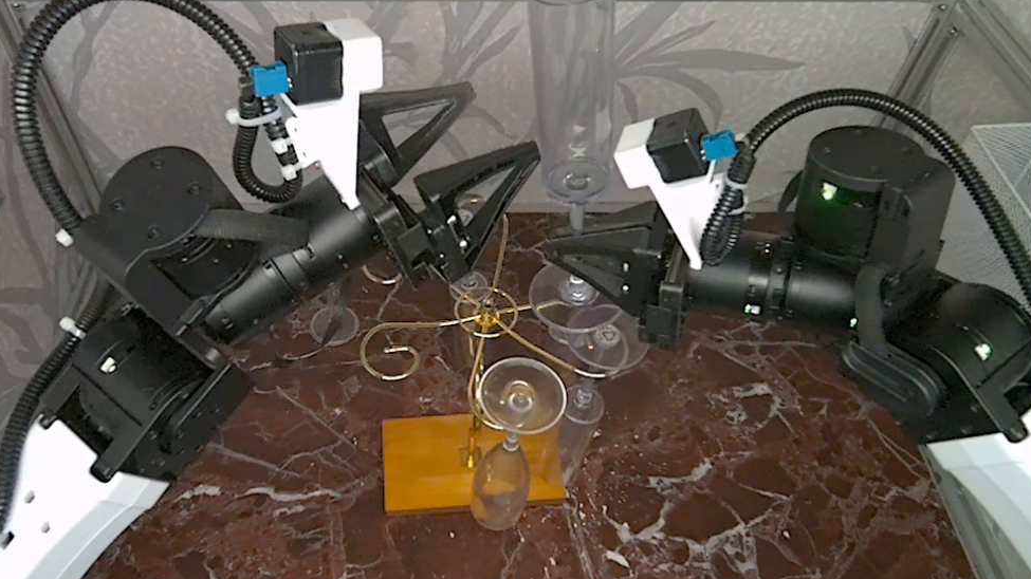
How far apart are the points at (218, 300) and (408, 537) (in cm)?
57.3
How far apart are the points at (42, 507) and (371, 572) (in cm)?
55.0
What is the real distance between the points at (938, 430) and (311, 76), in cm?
38.0
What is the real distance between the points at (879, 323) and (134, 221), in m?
0.397
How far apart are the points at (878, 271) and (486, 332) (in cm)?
34.6
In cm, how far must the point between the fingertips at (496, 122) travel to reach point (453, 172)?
7.3
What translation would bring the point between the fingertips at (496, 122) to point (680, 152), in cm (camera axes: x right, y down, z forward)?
9.9, 2.4, -3.5
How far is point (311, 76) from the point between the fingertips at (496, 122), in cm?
13.1
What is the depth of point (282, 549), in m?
0.895
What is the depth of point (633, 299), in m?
0.518
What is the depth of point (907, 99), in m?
1.089
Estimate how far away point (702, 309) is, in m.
0.495
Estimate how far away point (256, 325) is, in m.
0.434
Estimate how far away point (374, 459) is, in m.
0.960
